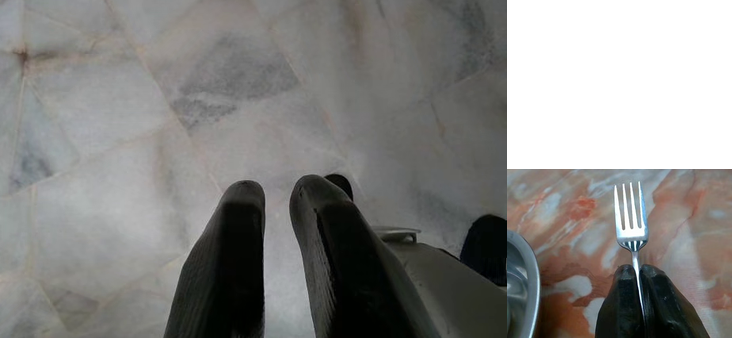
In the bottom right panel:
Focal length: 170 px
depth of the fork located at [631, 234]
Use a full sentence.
The estimated depth of the fork located at [631, 234] from the camera is 11.8 centimeters.
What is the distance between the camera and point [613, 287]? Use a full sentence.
Point [613, 287] is at a depth of 7.6 centimeters.
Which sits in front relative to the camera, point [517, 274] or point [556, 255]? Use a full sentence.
Measured from the camera, the closer of point [517, 274] and point [556, 255] is point [517, 274].
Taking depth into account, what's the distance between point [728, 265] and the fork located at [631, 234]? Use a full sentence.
Point [728, 265] and the fork located at [631, 234] are 7.5 centimeters apart.
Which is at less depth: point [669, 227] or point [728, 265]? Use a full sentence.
Looking at point [669, 227] and point [728, 265], the camera sits closer to point [728, 265].
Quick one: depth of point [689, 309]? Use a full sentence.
Point [689, 309] is at a depth of 6.2 centimeters.
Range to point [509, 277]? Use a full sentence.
From the lens, point [509, 277] is about 14.5 centimeters away.
